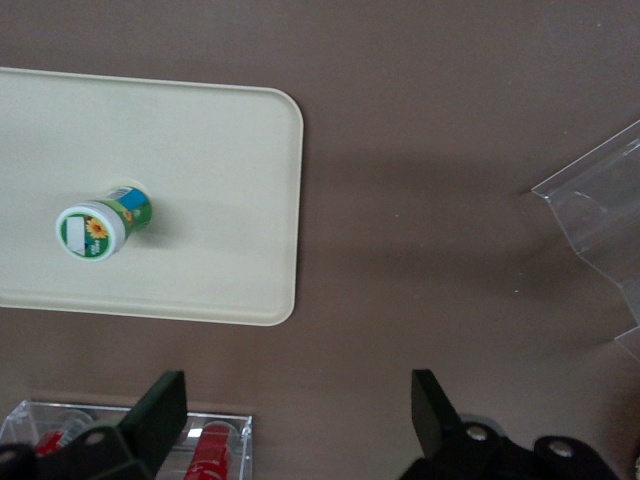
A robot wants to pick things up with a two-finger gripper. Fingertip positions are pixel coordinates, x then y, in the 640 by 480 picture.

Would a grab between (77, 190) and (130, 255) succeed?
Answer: Yes

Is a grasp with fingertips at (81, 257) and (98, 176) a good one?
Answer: Yes

